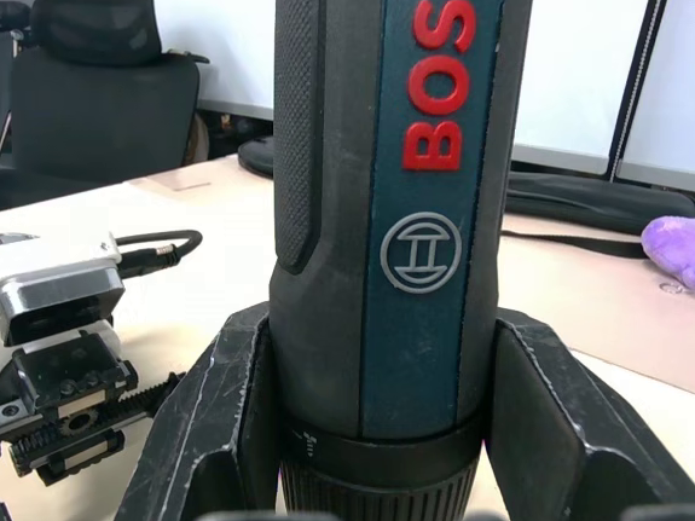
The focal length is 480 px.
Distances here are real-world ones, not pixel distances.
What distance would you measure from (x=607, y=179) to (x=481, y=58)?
0.816 m

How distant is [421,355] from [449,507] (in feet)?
0.103

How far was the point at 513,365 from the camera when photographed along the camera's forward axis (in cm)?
7.3

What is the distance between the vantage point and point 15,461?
18.8cm

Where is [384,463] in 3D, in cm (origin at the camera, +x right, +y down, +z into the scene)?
(0.6, 3.1, 7.3)

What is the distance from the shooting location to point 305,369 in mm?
71

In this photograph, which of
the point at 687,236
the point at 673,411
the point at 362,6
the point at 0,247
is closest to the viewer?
the point at 362,6

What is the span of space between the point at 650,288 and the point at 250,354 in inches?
17.64

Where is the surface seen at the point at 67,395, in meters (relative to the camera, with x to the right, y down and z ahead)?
(-0.110, 0.053, 0.185)

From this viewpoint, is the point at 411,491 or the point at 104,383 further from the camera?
the point at 104,383

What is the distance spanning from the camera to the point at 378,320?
66 millimetres

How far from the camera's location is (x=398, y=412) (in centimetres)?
7.0

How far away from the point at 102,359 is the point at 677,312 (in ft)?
1.346

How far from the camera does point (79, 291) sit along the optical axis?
17.3 centimetres

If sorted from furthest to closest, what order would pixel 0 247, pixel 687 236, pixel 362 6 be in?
pixel 687 236 > pixel 0 247 > pixel 362 6

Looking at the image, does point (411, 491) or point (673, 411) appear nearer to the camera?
point (411, 491)

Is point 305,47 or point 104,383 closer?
point 305,47

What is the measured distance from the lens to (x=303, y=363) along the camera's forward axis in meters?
0.071

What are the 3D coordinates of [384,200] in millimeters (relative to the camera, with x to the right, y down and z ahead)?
(5, -8, 62)

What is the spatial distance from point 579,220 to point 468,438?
21.29 inches

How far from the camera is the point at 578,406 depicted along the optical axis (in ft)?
0.199

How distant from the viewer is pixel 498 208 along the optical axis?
0.223ft

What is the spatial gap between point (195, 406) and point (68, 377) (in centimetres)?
16.0
